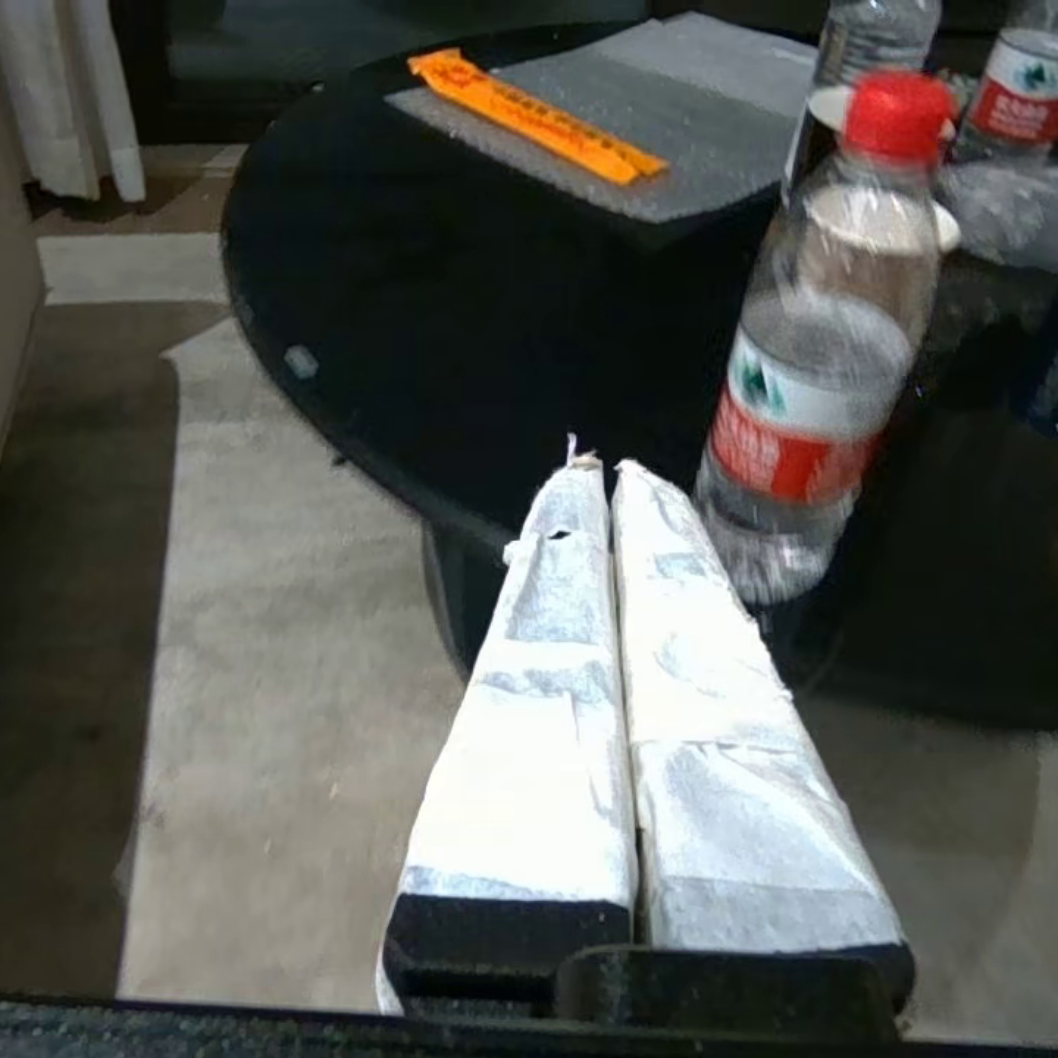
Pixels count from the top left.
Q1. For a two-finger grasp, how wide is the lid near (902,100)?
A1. It measures about 2.9 centimetres.

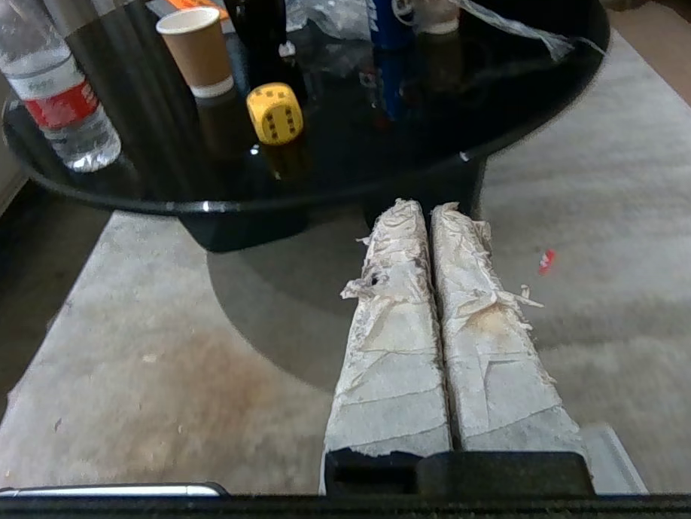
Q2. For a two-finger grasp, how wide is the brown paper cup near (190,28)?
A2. It measures about 6.5 centimetres.

